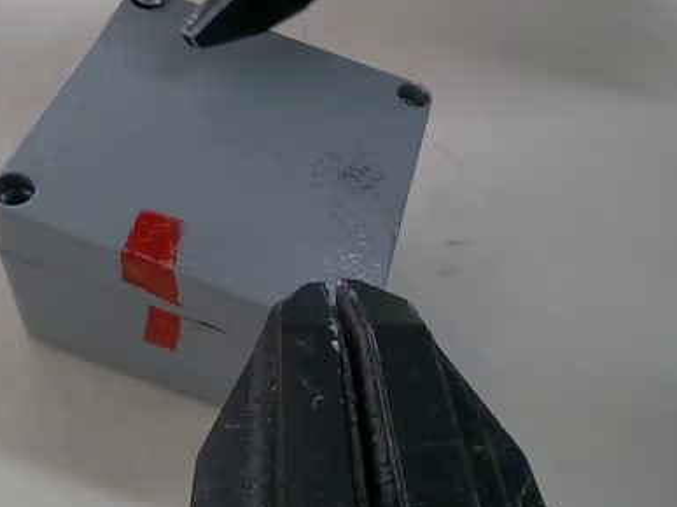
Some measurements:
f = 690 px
In the real scene, the surface at 466,256 and the surface at 25,254 are separated by 13.4 cm, point to point.
Looking at the surface at 286,275 and the surface at 466,256, the camera sits closer to the surface at 286,275.
The surface at 319,156 is at a depth of 14.7 cm.
The nearer to the camera, of the surface at 376,465 and the surface at 322,182, is the surface at 376,465.
In camera coordinates, the surface at 455,254 has a depth of 21.7 cm.
